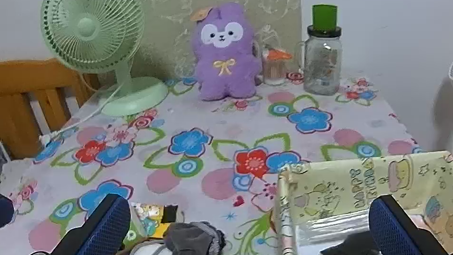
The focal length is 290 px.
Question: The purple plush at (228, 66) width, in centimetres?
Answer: 12.4

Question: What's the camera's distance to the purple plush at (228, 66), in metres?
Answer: 0.600

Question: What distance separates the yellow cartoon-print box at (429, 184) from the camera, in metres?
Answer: 0.285

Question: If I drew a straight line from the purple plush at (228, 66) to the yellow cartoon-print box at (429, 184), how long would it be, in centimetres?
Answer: 44.0

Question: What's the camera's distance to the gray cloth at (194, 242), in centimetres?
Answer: 26.5

